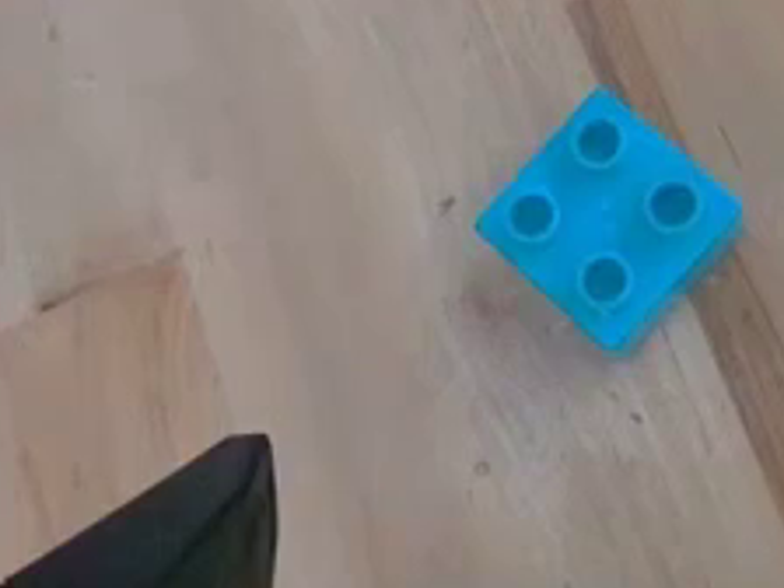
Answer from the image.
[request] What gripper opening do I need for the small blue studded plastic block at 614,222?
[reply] Somewhere near 3.3 centimeters.
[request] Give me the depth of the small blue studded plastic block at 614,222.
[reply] Its depth is about 18.4 centimeters.
